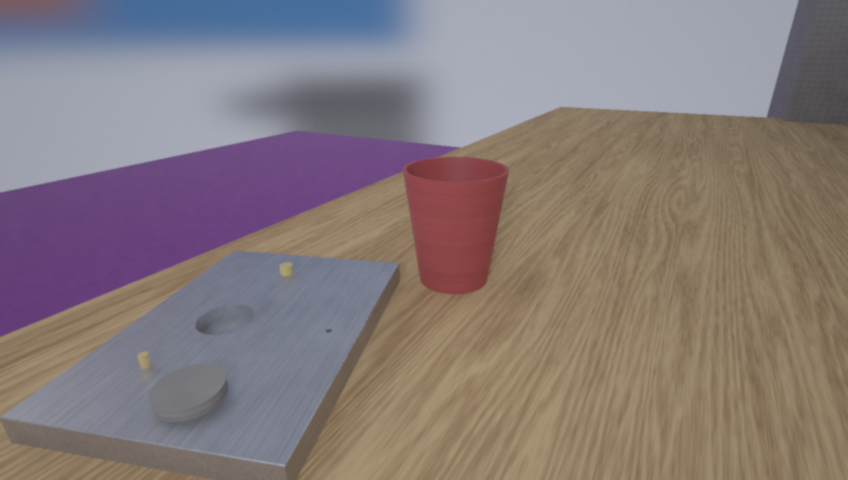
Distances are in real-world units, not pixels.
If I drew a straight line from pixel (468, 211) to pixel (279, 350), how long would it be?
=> 6.6 inches
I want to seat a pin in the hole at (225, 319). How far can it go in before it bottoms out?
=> 0.4 inches
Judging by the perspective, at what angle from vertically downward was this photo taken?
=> 67 degrees
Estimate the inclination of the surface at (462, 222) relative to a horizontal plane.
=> 83 degrees
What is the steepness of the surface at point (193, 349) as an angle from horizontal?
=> 0 degrees
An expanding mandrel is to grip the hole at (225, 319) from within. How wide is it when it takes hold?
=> 1.5 inches
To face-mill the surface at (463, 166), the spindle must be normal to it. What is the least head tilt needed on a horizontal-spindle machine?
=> 8 degrees
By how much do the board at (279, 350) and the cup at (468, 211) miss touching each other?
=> 0.6 inches
